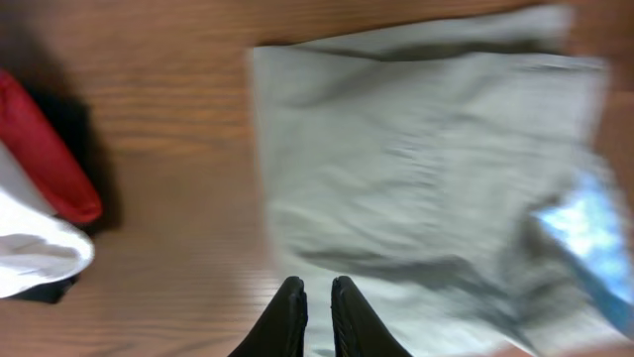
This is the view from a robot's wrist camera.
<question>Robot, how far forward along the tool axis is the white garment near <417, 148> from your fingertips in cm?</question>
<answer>Approx. 20.8 cm.</answer>
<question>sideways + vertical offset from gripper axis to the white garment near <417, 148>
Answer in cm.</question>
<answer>Right by 9.1 cm / down by 3.3 cm.</answer>
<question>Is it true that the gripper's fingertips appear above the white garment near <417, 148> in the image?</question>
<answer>No.</answer>
